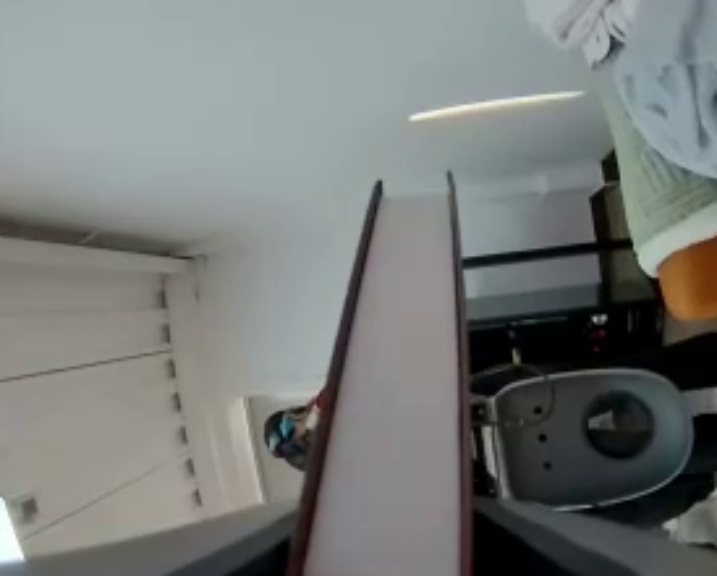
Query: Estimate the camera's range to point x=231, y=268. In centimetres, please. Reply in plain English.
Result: The depth of point x=231, y=268 is 262.1 centimetres.
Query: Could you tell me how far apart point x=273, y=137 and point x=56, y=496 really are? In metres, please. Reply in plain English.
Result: The direct distance between point x=273, y=137 and point x=56, y=496 works out to 1.952 metres.
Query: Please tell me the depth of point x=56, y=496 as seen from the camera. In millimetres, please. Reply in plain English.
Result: The z-distance from the camera to point x=56, y=496 is 1581 millimetres.
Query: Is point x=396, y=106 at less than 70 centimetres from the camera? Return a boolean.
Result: False
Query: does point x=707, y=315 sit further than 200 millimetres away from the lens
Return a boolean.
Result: True
